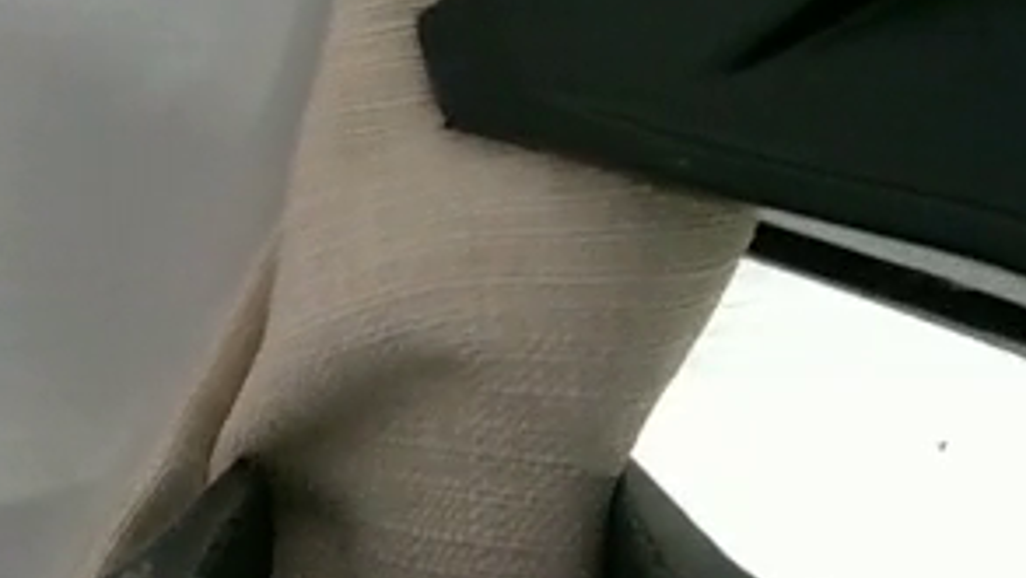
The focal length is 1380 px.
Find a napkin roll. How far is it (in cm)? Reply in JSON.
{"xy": [432, 523], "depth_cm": 13.6}
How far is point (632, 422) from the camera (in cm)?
13.9
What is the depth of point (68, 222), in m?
0.137
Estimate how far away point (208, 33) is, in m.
0.144
